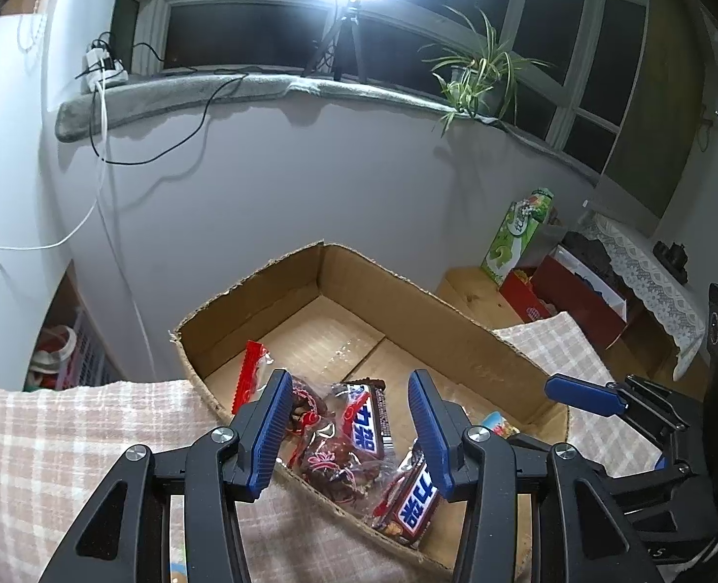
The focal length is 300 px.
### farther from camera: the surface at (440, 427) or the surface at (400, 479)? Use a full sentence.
Of the surface at (440, 427) and the surface at (400, 479), the one farther from the camera is the surface at (400, 479).

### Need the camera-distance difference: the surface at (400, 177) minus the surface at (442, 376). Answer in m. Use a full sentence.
The depth of the surface at (400, 177) exceeds that of the surface at (442, 376) by 0.344 meters.

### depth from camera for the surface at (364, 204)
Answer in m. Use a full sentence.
The photo places the surface at (364, 204) at a depth of 0.616 meters.

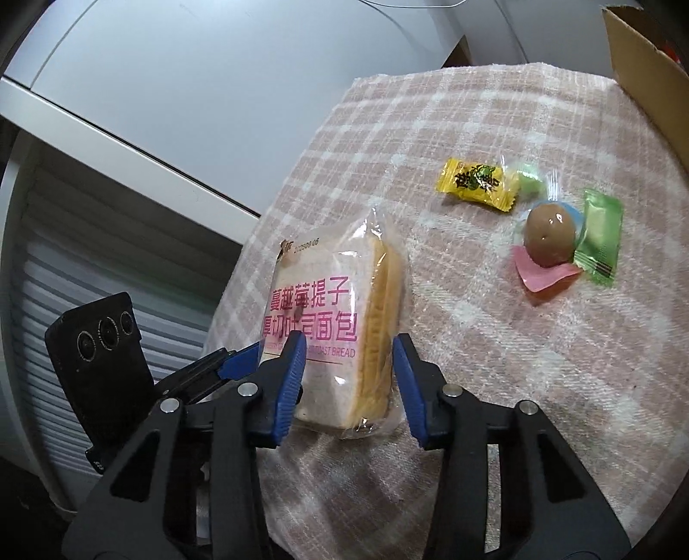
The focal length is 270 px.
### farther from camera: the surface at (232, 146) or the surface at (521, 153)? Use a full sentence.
Of the surface at (232, 146) and the surface at (521, 153), the one farther from the camera is the surface at (232, 146).

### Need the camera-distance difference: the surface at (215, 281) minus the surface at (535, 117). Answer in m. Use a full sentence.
The depth of the surface at (215, 281) exceeds that of the surface at (535, 117) by 0.328 meters.

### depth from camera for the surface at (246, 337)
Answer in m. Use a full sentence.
The photo places the surface at (246, 337) at a depth of 0.231 meters.

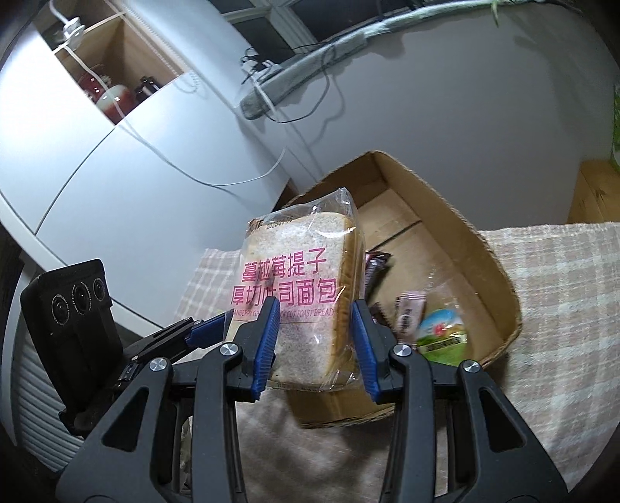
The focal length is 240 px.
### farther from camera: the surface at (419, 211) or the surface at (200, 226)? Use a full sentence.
Of the surface at (419, 211) and the surface at (200, 226), the one farther from the camera is the surface at (200, 226).

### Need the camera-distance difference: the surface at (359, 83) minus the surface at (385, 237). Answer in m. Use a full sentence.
The depth of the surface at (359, 83) exceeds that of the surface at (385, 237) by 0.199 meters.

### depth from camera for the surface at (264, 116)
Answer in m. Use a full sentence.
The photo places the surface at (264, 116) at a depth of 0.624 meters.

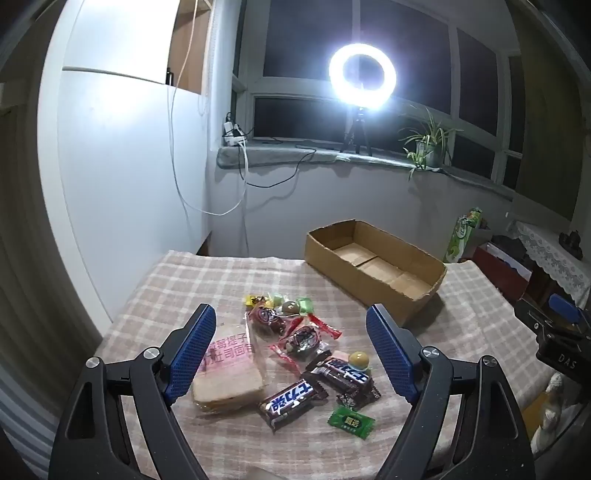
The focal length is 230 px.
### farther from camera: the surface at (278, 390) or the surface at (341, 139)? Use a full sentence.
Of the surface at (278, 390) and the surface at (341, 139), the one farther from the camera is the surface at (341, 139).

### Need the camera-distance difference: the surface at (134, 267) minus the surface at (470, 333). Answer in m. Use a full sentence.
The depth of the surface at (134, 267) exceeds that of the surface at (470, 333) by 0.075 meters.

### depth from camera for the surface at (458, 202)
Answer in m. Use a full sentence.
The photo places the surface at (458, 202) at a depth of 0.830 meters.

